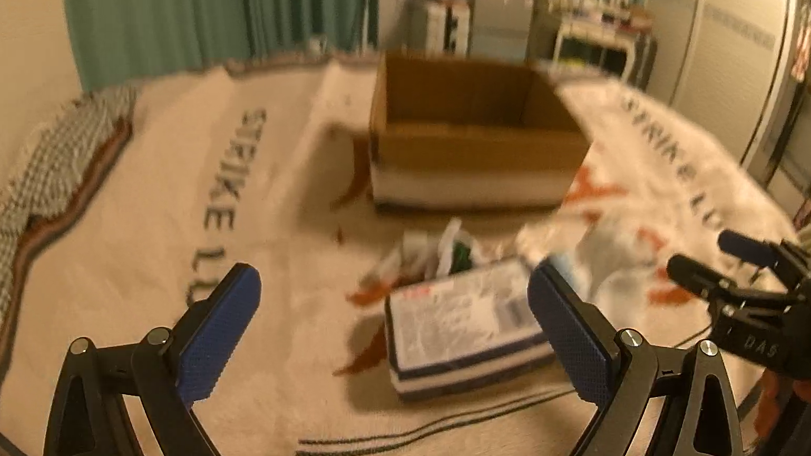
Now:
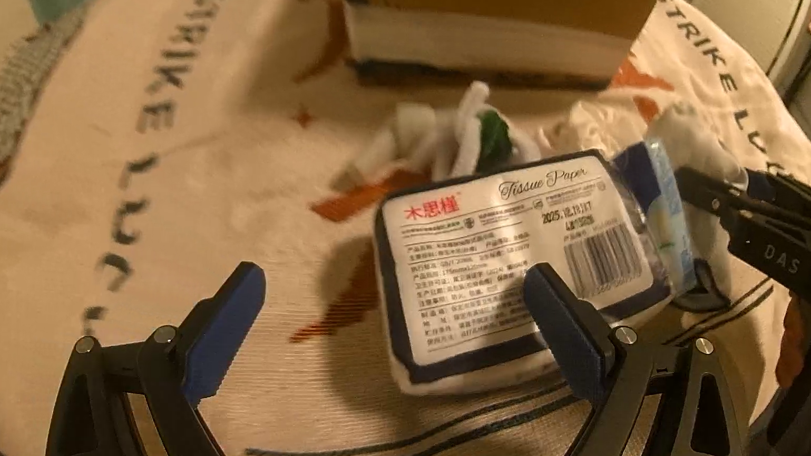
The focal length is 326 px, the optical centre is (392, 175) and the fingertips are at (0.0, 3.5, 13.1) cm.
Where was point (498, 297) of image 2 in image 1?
[460, 343]
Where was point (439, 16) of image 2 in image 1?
[432, 174]
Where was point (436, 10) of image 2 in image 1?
[430, 174]
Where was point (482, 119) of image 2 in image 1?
[453, 246]
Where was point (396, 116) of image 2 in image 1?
[402, 240]
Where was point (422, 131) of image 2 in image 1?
[418, 251]
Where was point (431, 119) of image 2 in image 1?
[424, 243]
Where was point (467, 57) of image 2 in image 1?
[450, 200]
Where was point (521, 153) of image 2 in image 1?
[477, 266]
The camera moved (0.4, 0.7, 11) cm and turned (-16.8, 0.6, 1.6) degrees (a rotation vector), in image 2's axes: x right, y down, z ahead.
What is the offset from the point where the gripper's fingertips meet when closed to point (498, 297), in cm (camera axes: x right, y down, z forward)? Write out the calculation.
In image 1: (460, 343)
Lens distortion: too large to triangulate
Depth by eye ≈ 9.6 cm
Right of the camera ≈ 3.4 cm
Down from the camera ≈ 4.0 cm
From the fingertips = (right, down, depth) − fingertips = (3.4, 4.0, 9.6) − (0.0, 3.5, 13.1) = (3.4, 0.5, -3.5) cm
Would the fingertips close on that exact spot? maybe
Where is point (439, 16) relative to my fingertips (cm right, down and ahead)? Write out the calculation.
In image 1: (432, 174)
Lens distortion: too large to triangulate
Depth by eye ≈ 17.5 cm
Right of the camera ≈ 2.8 cm
Down from the camera ≈ -9.4 cm
From the fingertips = (right, down, depth) − fingertips = (2.8, -9.4, 17.5) − (0.0, 3.5, 13.1) = (2.8, -12.9, 4.4) cm
Would the fingertips close on that exact spot? no
